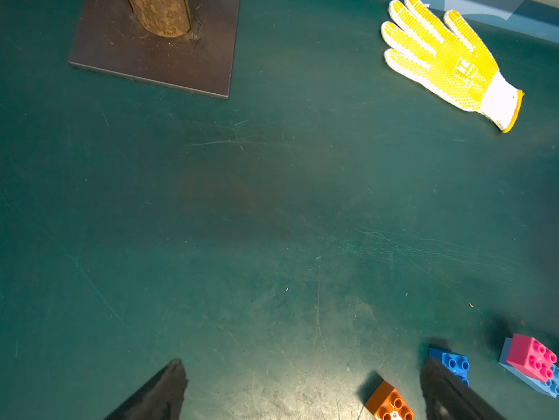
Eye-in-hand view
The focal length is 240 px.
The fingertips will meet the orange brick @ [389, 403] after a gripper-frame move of 8.0 cm to the right, 15.1 cm down and 6.1 cm forward.
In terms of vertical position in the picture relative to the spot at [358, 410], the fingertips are further up.
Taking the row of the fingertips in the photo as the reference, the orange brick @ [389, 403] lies below it.
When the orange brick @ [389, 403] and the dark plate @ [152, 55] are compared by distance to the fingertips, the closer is the orange brick.
